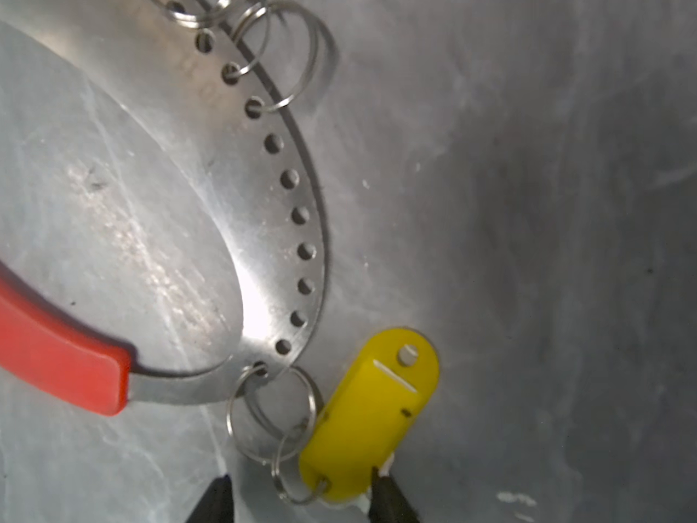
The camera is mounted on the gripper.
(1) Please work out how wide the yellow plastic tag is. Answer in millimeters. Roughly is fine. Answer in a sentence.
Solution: The yellow plastic tag is approximately 21 millimetres in width.
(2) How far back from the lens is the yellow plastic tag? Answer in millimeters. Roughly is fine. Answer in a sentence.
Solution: Looking through the camera, the yellow plastic tag is about 96 millimetres away.
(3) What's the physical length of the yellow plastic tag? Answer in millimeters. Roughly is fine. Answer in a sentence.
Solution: The actual length of the yellow plastic tag is close to 45 millimetres.
